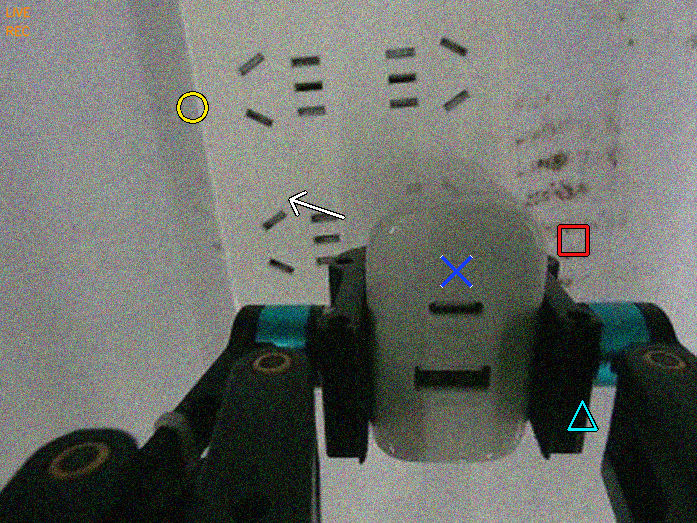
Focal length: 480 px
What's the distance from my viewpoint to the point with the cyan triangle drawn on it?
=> 7.8 cm.
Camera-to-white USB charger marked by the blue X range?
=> It's 7.7 cm away.
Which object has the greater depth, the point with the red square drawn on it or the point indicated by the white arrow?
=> The more distant is the point with the red square drawn on it.
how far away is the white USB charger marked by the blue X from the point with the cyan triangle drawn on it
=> Roughly 3.3 cm.
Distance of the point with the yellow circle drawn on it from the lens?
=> The camera is 15.8 cm from the point with the yellow circle drawn on it.
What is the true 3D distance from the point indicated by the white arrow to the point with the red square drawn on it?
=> That's roughly 10.2 cm.
